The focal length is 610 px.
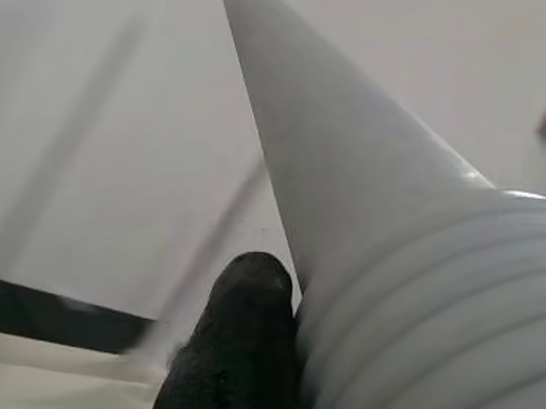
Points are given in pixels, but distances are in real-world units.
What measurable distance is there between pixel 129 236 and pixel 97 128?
17.7 cm

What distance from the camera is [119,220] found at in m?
0.856

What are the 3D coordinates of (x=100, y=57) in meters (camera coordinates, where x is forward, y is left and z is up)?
(0.739, 0.212, 0.181)

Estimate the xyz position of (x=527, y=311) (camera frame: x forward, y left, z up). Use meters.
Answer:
(0.070, -0.029, -0.012)

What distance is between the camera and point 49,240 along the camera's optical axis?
808mm

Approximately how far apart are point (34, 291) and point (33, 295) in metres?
0.014

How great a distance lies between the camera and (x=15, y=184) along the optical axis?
2.465 feet

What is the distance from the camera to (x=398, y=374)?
0.233 ft

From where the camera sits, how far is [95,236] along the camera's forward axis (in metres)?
0.844

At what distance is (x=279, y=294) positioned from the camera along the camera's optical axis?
0.080 m

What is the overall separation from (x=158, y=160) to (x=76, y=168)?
11.4 centimetres

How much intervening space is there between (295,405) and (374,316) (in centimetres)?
1.5

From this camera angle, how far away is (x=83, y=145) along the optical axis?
0.777 m

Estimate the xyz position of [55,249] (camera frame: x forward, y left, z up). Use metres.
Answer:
(0.819, 0.295, -0.061)

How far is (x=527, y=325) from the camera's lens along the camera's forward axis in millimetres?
68

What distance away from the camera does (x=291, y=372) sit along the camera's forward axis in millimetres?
77

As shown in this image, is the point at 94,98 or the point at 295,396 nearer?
the point at 295,396

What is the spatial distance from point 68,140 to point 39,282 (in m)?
0.207

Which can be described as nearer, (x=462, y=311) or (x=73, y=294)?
(x=462, y=311)
